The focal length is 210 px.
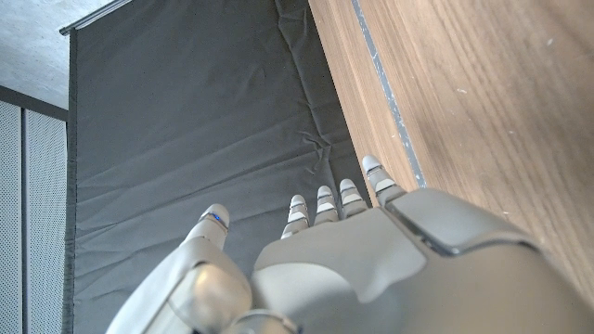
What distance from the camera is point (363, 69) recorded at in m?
0.32

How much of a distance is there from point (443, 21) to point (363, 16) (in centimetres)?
15.2

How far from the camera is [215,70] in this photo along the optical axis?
62.7cm

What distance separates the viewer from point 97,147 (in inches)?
25.47

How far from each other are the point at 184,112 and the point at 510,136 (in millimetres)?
684

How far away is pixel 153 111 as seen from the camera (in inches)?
25.07

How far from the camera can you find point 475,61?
0.429 ft

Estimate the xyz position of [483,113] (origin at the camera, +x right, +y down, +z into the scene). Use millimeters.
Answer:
(125, -35, 135)

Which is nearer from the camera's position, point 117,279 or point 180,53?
point 117,279

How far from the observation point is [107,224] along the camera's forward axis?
0.58 meters

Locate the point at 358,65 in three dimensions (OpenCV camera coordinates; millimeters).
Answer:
(106, -158, 332)

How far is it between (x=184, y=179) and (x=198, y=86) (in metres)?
0.26

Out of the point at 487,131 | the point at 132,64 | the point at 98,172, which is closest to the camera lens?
the point at 487,131

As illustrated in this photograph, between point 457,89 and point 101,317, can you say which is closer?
point 457,89

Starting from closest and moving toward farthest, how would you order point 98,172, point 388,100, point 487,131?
point 487,131 → point 388,100 → point 98,172

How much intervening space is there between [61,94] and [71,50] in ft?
2.09

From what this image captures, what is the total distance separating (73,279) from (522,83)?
900 mm

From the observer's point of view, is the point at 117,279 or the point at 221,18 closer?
the point at 117,279

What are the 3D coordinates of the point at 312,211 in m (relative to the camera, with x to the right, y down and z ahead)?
(0.047, 0.084, 0.490)

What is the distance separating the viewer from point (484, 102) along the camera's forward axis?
13.2cm

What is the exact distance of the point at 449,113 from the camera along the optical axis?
0.540 feet

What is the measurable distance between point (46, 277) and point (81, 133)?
0.85 meters

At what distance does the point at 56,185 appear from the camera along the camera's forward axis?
1.15 meters
